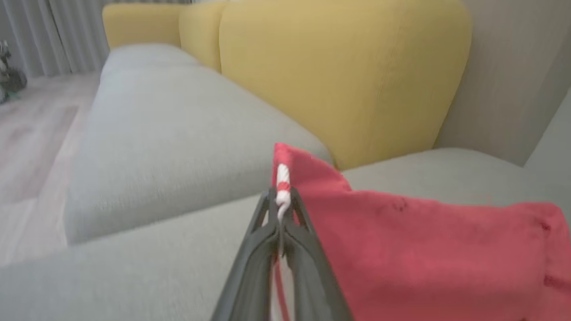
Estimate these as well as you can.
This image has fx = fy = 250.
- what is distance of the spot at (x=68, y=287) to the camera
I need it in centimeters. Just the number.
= 22.7
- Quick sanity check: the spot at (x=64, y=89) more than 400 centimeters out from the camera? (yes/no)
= no
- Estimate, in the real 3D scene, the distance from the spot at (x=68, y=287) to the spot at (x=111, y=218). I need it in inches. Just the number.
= 7.0
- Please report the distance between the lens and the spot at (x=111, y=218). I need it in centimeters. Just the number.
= 38.8
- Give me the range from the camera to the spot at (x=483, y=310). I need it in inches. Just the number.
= 8.1
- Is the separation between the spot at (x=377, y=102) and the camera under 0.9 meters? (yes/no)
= yes
